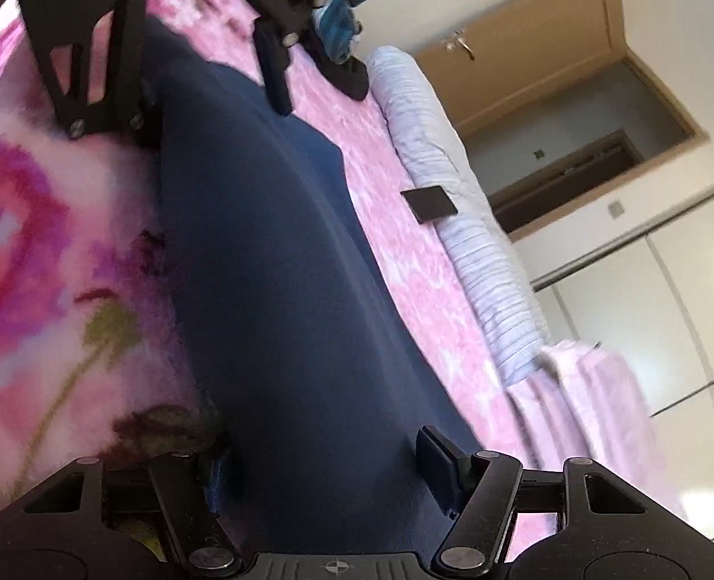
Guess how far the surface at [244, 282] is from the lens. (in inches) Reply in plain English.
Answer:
The surface at [244, 282] appears at a camera distance of 4.4 inches.
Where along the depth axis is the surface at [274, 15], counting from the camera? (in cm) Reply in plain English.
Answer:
The z-distance from the camera to the surface at [274, 15] is 15.7 centimetres.
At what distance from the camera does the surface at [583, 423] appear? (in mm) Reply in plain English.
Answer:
The camera is separated from the surface at [583, 423] by 670 millimetres.
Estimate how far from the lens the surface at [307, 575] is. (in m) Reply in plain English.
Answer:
The surface at [307, 575] is at a depth of 0.049 metres.
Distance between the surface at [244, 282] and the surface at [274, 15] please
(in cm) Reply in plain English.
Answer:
Straight-line distance, the surface at [244, 282] to the surface at [274, 15]: 12.6 centimetres.
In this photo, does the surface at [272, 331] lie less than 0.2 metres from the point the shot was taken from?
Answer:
yep
